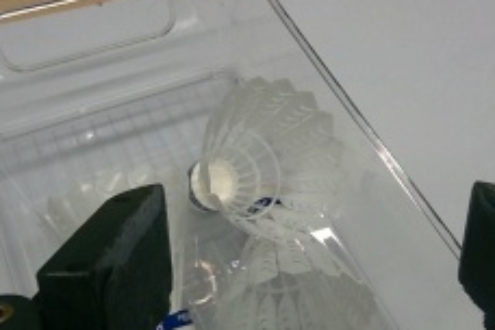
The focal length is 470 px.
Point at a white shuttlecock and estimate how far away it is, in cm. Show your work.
Position in the image: (265, 172)
Endpoints: (206, 126), (334, 190)
Size in the image = √((334 - 206)² + (190 - 126)²) = 143 px
Actual size ≈ 5.9 cm
Depth = focal length · actual size / size in the image = 470 · 5.9 / 143 = 19.4 cm
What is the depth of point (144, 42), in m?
0.300
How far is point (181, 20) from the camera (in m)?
0.314
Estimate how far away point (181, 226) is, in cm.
19.6
